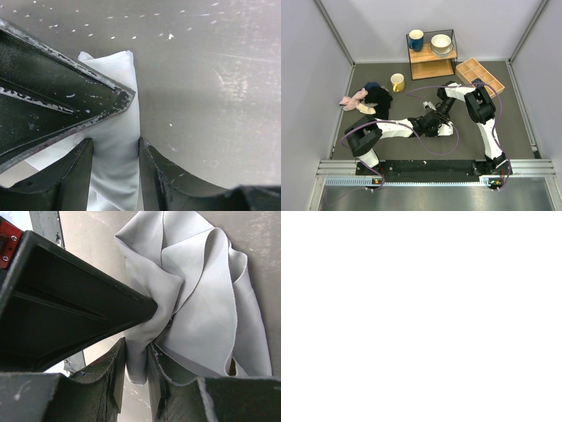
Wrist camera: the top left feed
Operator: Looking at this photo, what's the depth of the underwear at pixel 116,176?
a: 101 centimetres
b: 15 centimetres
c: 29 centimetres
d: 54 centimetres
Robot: b
